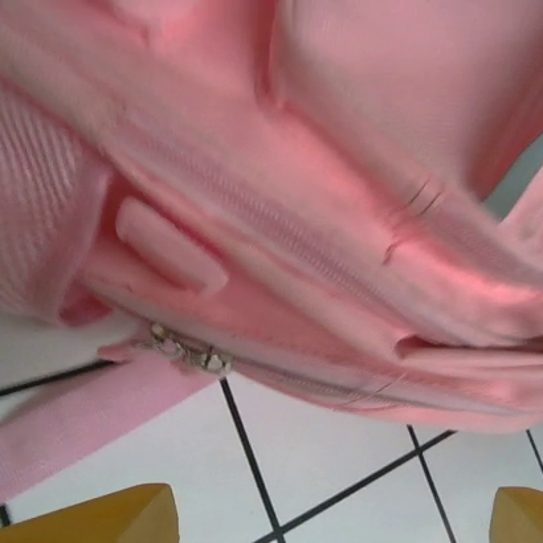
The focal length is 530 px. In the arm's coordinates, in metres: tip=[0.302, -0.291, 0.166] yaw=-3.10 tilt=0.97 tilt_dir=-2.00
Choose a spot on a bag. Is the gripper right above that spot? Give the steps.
Bag: pixel (342, 199)
Spot straight below the gripper: (126, 515)
Offset right in the image ≈ 0.013 m
Offset up in the image ≈ 0.081 m
Image right, in the arm's axes = (cos(yaw), sin(yaw)) = (cos(-3.10), sin(-3.10)) = (-0.999, -0.042)
Image up, in the arm's axes = (-sin(yaw), cos(yaw)) = (0.042, -0.999)
Move = offset right × image right + offset up × image up = 0.013 × (-0.999, -0.042) + 0.081 × (0.042, -0.999) = (-0.010, -0.081) m
Goal = tip + move = (0.302, -0.291) + (-0.010, -0.081) = (0.292, -0.372) m
Length of the move = √((-0.010)² + (-0.081)²) = 0.082 m
Lined up (within 0.02 m)? 0.082 ≥ 0.02, so no
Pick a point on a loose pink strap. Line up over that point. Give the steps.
Loose pink strap: pixel (37, 444)
Spot straight below the gripper: (126, 515)
Offset right in the image ≈ -0.037 m
Offset up in the image ≈ 0.026 m
Image right, in the arm's axes = (cos(yaw), sin(yaw)) = (cos(-3.10), sin(-3.10)) = (-0.999, -0.042)
Image up, in the arm's axes = (-sin(yaw), cos(yaw)) = (0.042, -0.999)
Move = offset right × image right + offset up × image up = -0.037 × (-0.999, -0.042) + 0.026 × (0.042, -0.999) = (0.038, -0.024) m
Goal = tip + move = (0.302, -0.291) + (0.038, -0.024) = (0.340, -0.315) m
Length of the move = √(0.038² + (-0.024)²) = 0.045 m
Already lined up (within 0.02 m)? 0.045 ≥ 0.02, so no
